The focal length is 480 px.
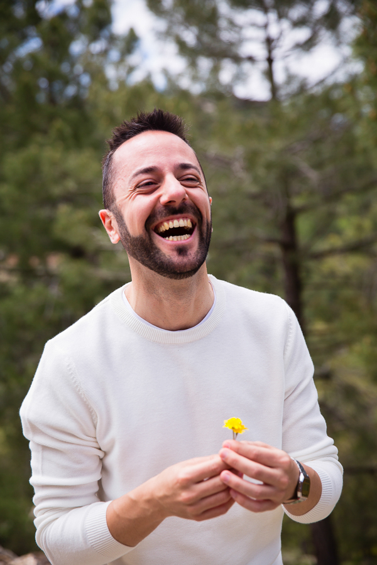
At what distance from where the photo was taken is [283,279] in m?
6.47

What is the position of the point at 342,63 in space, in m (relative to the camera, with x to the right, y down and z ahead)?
(1.67, -2.37, 5.16)

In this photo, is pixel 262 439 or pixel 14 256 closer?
pixel 262 439

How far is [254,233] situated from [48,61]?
413cm

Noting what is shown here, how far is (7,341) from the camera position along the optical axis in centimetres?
706

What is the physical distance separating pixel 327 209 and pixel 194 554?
18.6 ft

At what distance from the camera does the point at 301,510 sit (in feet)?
4.84

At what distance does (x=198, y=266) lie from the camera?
1447 mm

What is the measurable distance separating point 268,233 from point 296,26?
8.50 feet

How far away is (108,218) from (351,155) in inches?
169

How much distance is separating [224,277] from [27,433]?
4.15 meters

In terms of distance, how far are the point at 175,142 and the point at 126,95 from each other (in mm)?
3412

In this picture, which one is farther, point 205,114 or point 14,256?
point 14,256

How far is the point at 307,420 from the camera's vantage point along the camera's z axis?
1580mm

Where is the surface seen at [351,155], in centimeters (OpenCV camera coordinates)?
(179, -140, 526)

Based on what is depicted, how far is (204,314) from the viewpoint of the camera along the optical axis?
5.27 feet

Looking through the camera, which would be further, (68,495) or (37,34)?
(37,34)

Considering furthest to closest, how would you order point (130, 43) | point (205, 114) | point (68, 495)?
point (130, 43) → point (205, 114) → point (68, 495)

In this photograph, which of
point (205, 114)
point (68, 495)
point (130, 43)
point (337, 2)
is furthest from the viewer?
point (130, 43)

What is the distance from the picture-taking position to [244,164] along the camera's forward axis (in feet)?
15.6

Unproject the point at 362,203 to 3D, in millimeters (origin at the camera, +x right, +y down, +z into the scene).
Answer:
(2297, -1047, 6297)

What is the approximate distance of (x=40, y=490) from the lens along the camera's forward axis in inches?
54.8

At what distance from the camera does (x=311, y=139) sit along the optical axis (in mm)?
5125
